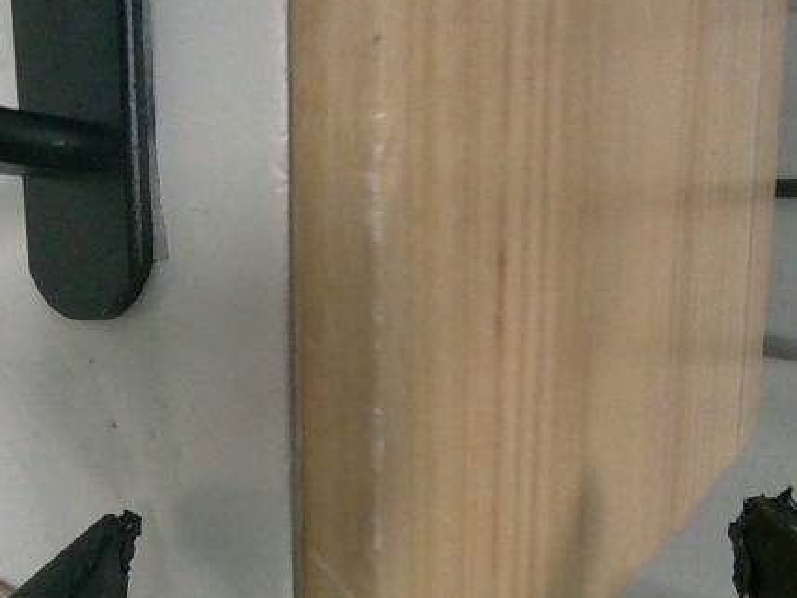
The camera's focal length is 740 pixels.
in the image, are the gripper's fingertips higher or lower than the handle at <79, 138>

In the image, the gripper's fingertips appear lower than the handle at <79, 138>.

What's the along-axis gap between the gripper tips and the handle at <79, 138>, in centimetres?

That'd be 2.0 cm.

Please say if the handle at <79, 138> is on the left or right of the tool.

Left, as far as I can tell.

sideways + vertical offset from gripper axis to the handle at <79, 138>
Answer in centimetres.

It's 4.2 cm left and 4.7 cm up.

